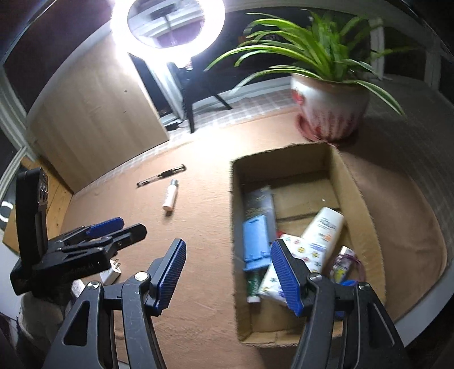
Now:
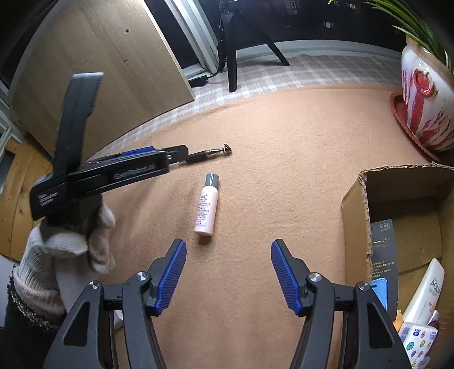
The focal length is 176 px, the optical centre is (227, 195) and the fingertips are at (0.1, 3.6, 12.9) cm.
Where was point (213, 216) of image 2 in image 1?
[173, 200]
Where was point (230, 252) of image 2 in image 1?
[180, 217]
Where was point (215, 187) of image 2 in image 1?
[175, 185]
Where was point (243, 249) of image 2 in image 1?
[187, 214]
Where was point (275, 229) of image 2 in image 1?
[204, 202]
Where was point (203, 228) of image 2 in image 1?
[166, 204]
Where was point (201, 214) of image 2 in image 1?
[166, 198]
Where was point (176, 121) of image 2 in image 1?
[157, 153]
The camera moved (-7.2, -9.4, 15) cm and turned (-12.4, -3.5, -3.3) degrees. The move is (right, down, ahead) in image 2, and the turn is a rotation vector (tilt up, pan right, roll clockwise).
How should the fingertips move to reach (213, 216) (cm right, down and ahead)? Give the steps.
Match in image 1: (173, 200)
Lens distortion: small
Corrected for the turn = (173, 200) rotated by (12.4, 3.5, 3.3) degrees = (185, 159)
Parallax in y = 159 - 216 = -57 px
Pixels from centre = 159 - 195 = -36 px
Depth = (focal length · move down - pixels from centre · move ahead) / parallax = (176 · (-9.4) - (-36) · 15) / (-57) = (-1654.4 - (-540)) / (-57) = -1114.4 / (-57) = 19.6 cm
Right of the camera = (x - centre x) · depth / focal length = (213 - 227) · 19.6 / 176 = -1.6 cm
Down from the camera = (y - centre y) · depth / focal length = (216 - 195) · 19.6 / 176 = 2.3 cm
From the fingertips = (right, down, depth) - fingertips = (-1.6, 2.3, 19.6) - (0.1, 3.6, 12.9) = (-1.7, -1.3, 6.7) cm
Would the fingertips close on that exact spot? no
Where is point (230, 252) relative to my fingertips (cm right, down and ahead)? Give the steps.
Match in image 1: (180, 217)
Lens distortion: small
Corrected for the turn = (180, 217) rotated by (12.4, 3.5, 3.3) degrees = (191, 176)
Parallax in y = 176 - 252 = -76 px
Pixels from centre = 176 - 195 = -19 px
Depth = (focal length · move down - pixels from centre · move ahead) / parallax = (176 · (-9.4) - (-19) · 15) / (-76) = (-1654.4 - (-285)) / (-76) = -1369.4 / (-76) = 18.0 cm
Right of the camera = (x - centre x) · depth / focal length = (230 - 227) · 18.0 / 176 = 0.3 cm
Down from the camera = (y - centre y) · depth / focal length = (252 - 195) · 18.0 / 176 = 5.8 cm
From the fingertips = (right, down, depth) - fingertips = (0.3, 5.8, 18.0) - (0.1, 3.6, 12.9) = (0.2, 2.2, 5.1) cm
Would the fingertips close on that exact spot? no
